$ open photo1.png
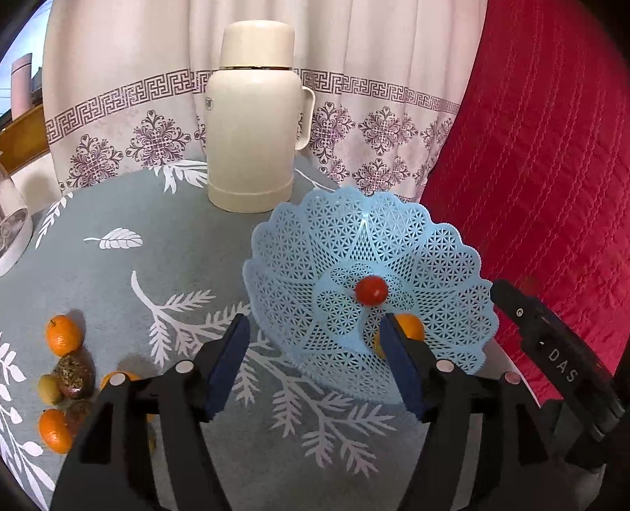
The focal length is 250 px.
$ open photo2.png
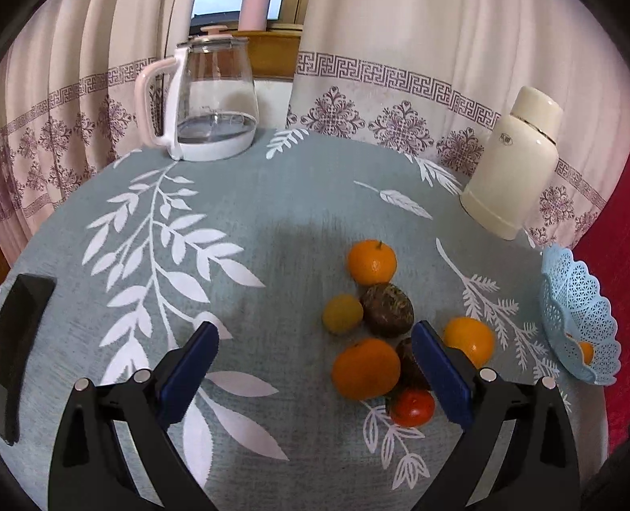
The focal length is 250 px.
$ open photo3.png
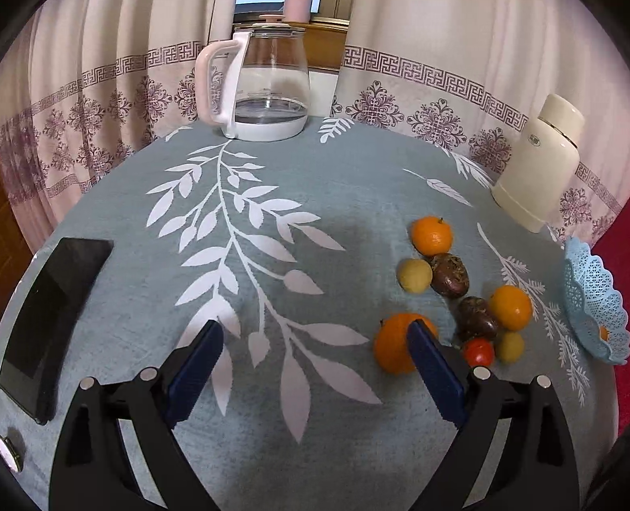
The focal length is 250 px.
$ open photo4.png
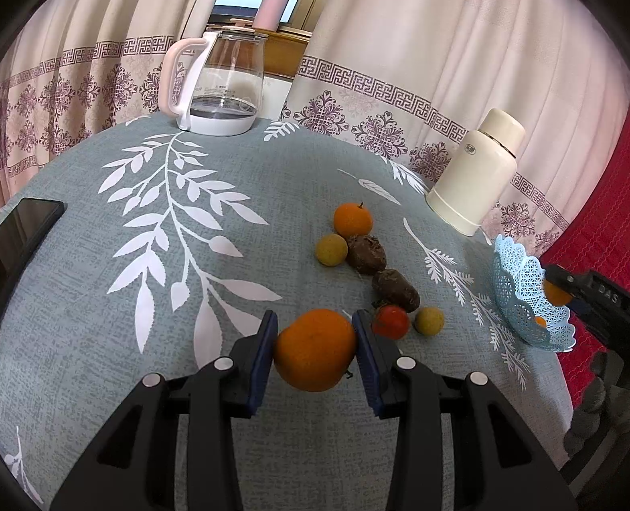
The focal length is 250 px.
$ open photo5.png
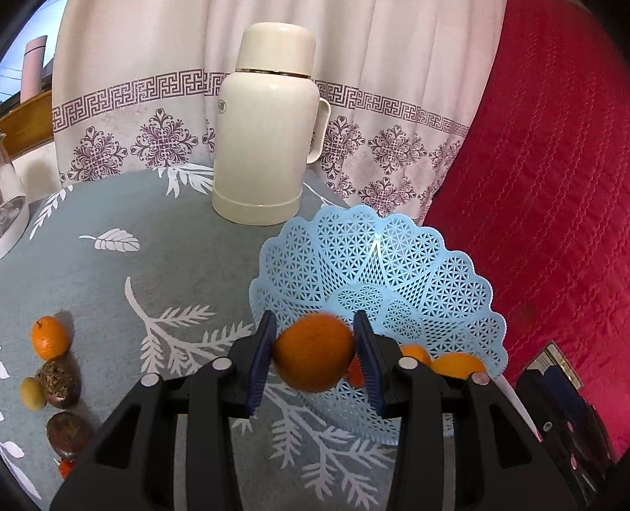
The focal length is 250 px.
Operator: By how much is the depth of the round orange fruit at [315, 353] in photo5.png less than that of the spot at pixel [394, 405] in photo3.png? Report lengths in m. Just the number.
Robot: 0.03
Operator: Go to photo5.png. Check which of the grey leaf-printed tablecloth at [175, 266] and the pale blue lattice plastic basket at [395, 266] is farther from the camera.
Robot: pale blue lattice plastic basket
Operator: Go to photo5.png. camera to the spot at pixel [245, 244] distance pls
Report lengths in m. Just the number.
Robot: 0.26
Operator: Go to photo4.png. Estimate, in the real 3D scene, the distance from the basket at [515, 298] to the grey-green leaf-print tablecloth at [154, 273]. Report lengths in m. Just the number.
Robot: 0.34
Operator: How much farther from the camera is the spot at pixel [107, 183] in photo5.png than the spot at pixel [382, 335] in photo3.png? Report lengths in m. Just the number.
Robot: 0.17
